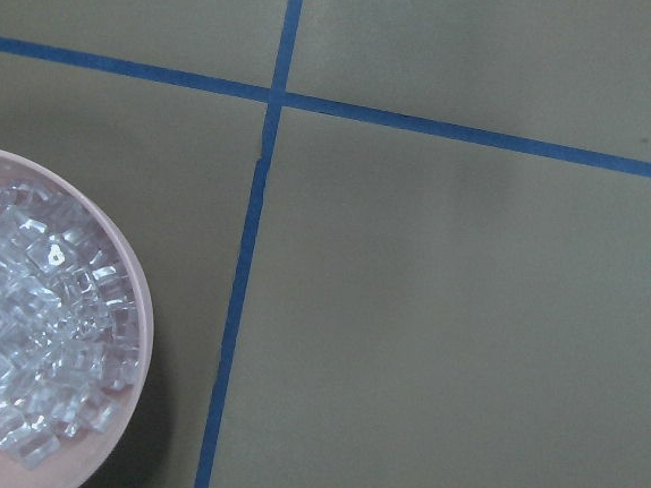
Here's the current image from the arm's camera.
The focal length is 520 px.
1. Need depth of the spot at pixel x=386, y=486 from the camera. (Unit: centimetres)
about 37.0 centimetres
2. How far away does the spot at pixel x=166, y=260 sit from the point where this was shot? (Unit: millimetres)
about 366 millimetres
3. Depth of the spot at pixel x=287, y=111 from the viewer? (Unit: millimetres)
about 367 millimetres
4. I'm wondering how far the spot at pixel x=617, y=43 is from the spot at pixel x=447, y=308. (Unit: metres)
about 0.223 metres
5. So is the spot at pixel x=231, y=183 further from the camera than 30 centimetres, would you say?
yes
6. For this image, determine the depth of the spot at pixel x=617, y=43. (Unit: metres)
about 0.371 metres
